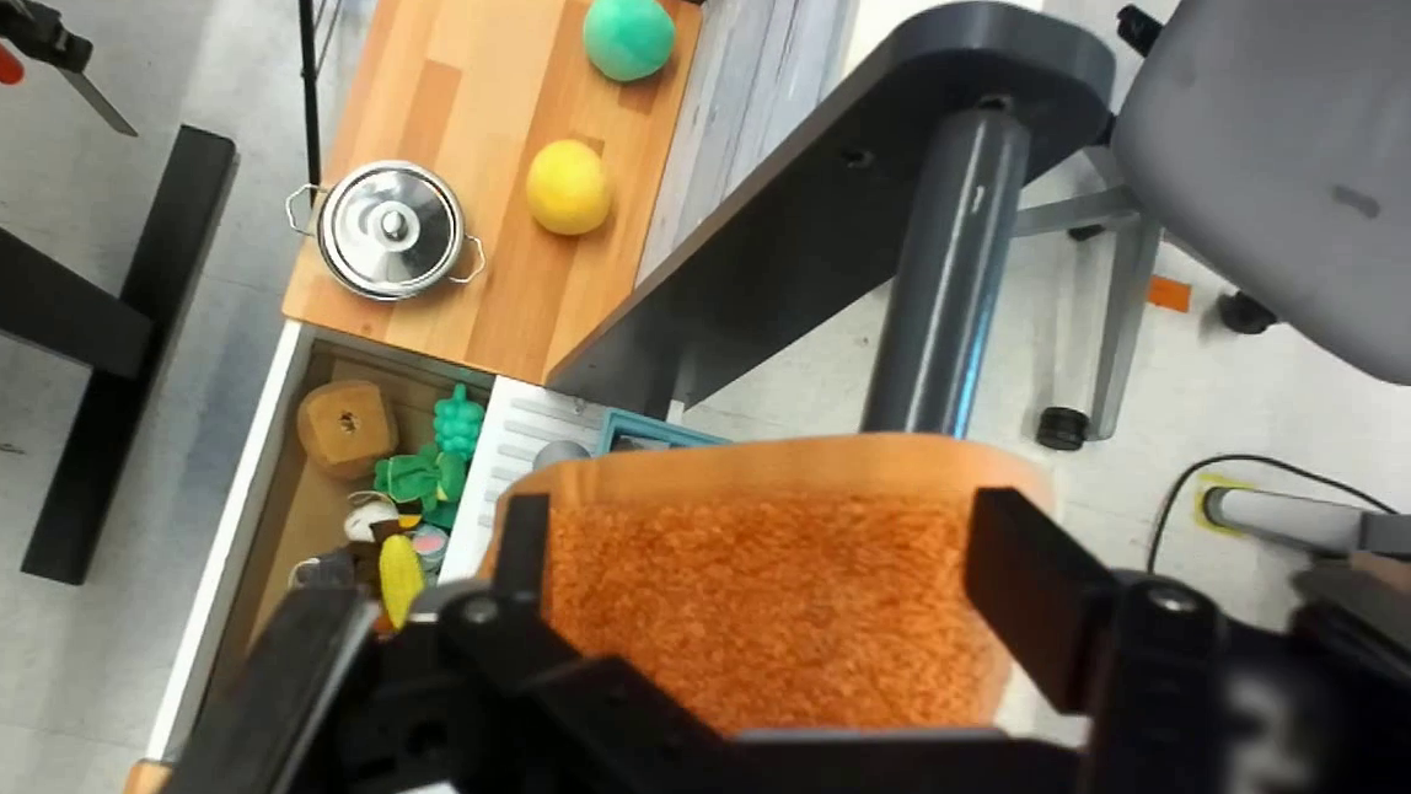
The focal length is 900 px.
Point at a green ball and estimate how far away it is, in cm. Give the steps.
Location: (638, 51)
Endpoints: (584, 40), (674, 40)
Apparent size = 674 - 584 = 90 px
True size ~ 6.6 cm
Depth = focal length * true size / apparent size = 900 * 6.6 / 90 = 66.0 cm
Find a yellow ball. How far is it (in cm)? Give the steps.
Location: (567, 188)
Endpoints: (568, 140), (568, 234)
Apparent size = 234 - 140 = 94 px
True size ~ 6.5 cm
Depth = focal length * true size / apparent size = 900 * 6.5 / 94 = 62.2 cm
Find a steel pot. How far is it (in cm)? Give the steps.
Location: (392, 235)
Endpoints: (321, 255), (461, 209)
Apparent size = sqrt((461 - 321)**2 + (255 - 209)**2) = 147 px
True size ~ 10.1 cm
Depth = focal length * true size / apparent size = 900 * 10.1 / 147 = 61.8 cm
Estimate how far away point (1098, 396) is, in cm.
118.3
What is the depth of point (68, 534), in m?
1.098
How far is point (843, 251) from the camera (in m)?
0.285
